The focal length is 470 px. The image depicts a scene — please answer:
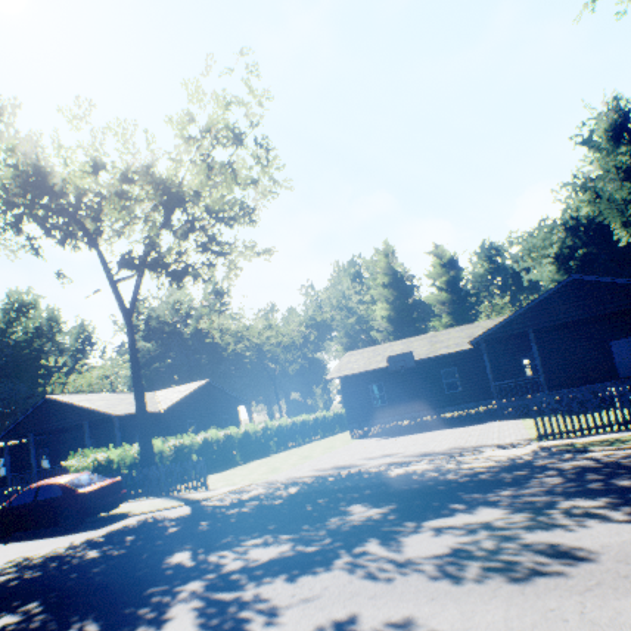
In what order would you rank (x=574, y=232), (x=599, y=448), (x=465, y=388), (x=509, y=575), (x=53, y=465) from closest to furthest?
(x=509, y=575)
(x=599, y=448)
(x=465, y=388)
(x=53, y=465)
(x=574, y=232)

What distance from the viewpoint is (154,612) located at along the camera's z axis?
232 inches

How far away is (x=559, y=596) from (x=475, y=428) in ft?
66.8

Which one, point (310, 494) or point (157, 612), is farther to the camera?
point (310, 494)

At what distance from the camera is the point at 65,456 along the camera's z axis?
1469 inches

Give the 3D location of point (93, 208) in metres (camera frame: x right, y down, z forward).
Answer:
(-12.00, -5.66, 26.16)

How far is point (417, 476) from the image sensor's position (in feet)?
39.9

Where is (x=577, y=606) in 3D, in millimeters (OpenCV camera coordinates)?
(2349, 2624, 4031)

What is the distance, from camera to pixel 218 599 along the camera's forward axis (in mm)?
5920

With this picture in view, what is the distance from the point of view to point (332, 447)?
2893 centimetres

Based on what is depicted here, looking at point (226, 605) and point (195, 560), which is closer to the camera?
point (226, 605)

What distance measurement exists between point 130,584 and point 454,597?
534 centimetres

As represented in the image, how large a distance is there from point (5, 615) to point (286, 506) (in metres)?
6.08

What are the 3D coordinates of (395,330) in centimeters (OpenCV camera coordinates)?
(1143, 247, 6679)

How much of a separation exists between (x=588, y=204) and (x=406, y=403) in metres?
24.7

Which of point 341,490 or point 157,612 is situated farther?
point 341,490

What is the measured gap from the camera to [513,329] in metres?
25.2

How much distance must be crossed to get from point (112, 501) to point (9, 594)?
746cm

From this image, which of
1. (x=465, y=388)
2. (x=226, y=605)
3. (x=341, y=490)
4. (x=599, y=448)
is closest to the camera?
(x=226, y=605)

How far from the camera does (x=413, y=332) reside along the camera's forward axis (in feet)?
216

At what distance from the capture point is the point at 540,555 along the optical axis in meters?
5.36

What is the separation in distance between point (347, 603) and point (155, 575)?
4.08 meters

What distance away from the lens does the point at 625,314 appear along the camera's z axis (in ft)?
88.2
